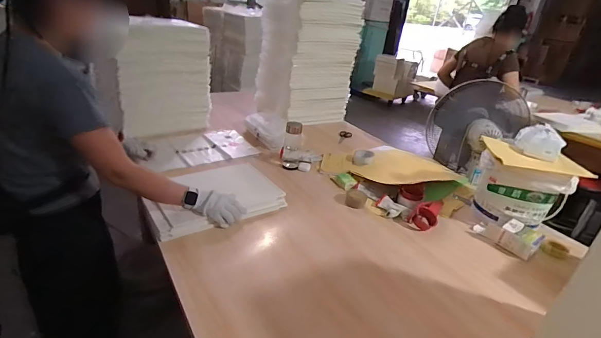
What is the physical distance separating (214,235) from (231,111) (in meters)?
0.982

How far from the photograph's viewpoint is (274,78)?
165.0 centimetres

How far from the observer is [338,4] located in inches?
61.81

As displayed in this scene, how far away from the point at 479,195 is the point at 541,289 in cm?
39.9

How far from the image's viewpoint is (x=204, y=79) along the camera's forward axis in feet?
4.736

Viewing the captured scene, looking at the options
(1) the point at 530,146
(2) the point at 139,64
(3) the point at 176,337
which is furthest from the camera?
(3) the point at 176,337

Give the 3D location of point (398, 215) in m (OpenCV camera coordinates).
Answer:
(0.329, 0.156, 1.116)

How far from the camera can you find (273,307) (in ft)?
2.424

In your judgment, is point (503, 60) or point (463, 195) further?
point (503, 60)

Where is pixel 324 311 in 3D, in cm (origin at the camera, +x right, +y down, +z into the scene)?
(5.5, 32.1, 75.0)

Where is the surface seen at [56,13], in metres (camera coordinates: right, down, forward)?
(-0.746, -0.474, 1.015)

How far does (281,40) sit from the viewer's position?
5.247 ft

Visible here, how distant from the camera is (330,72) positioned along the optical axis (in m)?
1.735

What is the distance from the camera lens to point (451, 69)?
2.358m

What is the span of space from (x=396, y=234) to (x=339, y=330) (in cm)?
40.3

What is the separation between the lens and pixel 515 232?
1.017 meters

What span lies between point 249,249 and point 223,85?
214.1 cm

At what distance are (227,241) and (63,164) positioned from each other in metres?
0.498

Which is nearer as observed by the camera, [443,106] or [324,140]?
[324,140]

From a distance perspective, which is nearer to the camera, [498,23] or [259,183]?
[259,183]

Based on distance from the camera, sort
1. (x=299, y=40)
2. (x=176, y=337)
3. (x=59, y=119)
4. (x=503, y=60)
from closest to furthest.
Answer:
(x=59, y=119), (x=299, y=40), (x=176, y=337), (x=503, y=60)

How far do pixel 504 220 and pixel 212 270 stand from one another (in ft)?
3.010

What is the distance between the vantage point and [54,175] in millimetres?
942
